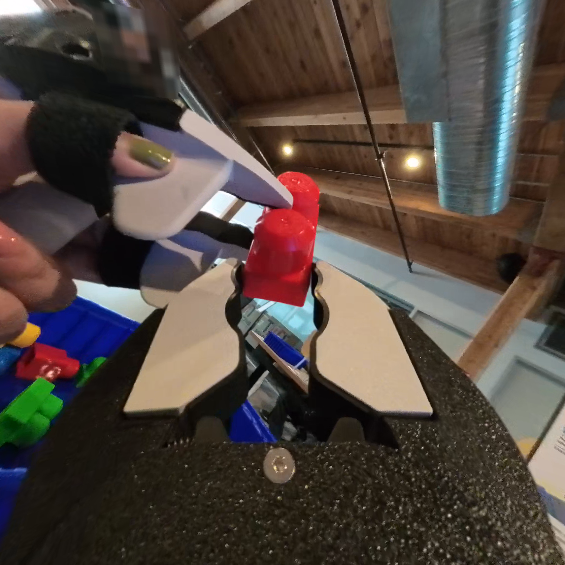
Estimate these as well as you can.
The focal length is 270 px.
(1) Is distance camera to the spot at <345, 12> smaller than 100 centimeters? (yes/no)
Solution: no
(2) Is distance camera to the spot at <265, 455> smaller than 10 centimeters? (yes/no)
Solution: yes
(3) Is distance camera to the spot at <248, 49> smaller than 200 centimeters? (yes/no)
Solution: no
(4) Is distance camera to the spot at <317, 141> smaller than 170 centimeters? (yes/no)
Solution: no
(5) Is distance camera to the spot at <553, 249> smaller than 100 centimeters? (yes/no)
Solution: no
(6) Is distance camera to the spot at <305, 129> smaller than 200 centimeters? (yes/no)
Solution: no
